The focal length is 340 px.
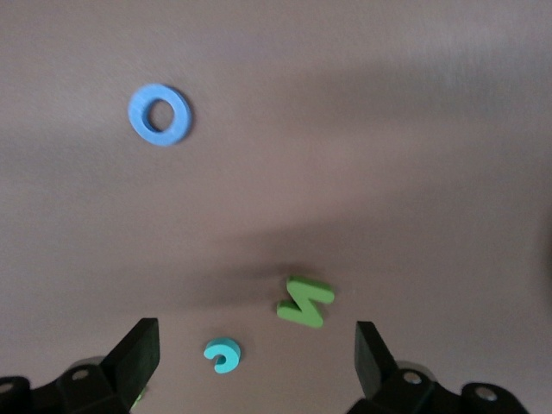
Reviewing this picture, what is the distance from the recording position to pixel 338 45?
174 millimetres

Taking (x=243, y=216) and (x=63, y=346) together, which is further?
(x=63, y=346)

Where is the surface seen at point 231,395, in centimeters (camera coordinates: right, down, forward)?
(-3.6, 14.1, 25.3)

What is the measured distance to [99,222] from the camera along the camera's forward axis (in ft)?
0.689

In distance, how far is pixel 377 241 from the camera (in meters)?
0.209

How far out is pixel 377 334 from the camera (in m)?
0.134

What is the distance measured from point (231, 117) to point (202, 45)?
0.131 ft

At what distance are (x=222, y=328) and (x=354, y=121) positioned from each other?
162 millimetres

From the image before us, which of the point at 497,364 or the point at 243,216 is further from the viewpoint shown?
the point at 497,364

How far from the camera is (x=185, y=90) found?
0.183 m

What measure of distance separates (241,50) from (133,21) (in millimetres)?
58

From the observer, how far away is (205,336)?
0.775ft

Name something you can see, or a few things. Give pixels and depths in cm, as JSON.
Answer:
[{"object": "green letter", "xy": [304, 301], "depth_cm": 21.6}, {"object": "small teal letter", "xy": [222, 354], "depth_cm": 23.2}]

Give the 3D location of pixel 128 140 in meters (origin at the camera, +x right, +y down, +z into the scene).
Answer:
(-0.087, -0.041, 0.193)

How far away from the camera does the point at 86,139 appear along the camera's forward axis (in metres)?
0.193

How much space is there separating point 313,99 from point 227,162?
60 mm

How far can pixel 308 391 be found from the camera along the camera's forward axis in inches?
9.84

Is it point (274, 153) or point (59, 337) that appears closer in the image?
point (274, 153)
